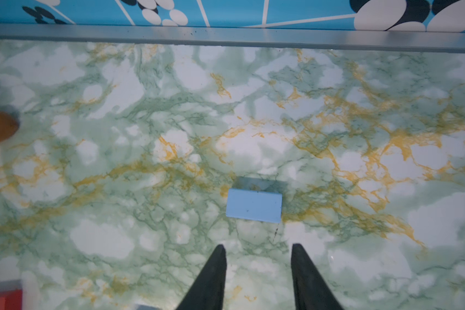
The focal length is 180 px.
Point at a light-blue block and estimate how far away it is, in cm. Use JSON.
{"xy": [250, 205], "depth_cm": 20.2}
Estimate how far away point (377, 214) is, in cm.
20.4
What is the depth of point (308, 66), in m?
0.23
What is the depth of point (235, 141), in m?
0.23
